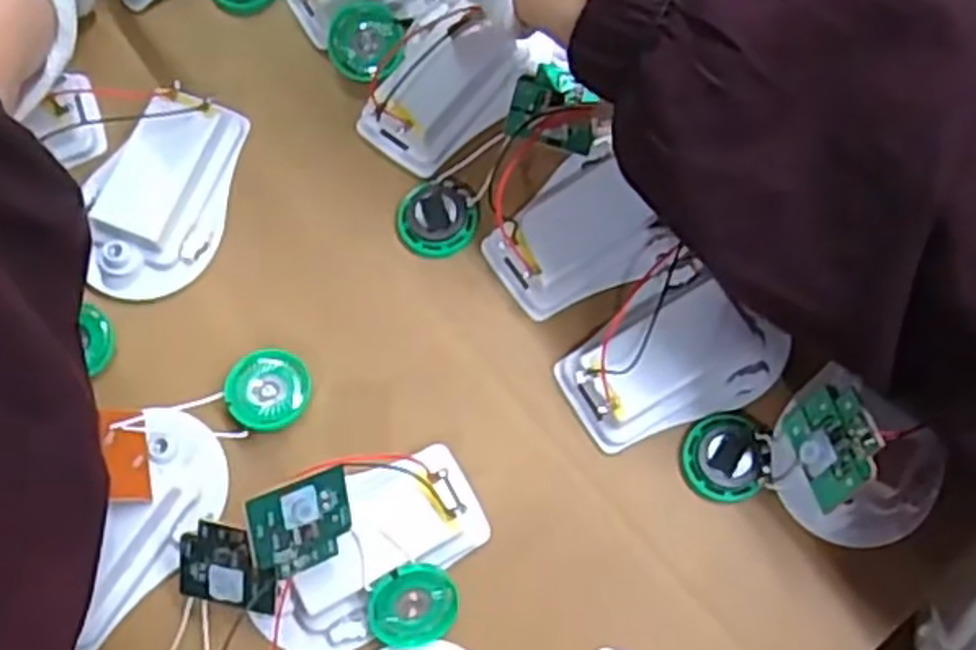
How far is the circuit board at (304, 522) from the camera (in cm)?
27.4
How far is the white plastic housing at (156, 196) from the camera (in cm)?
33.6
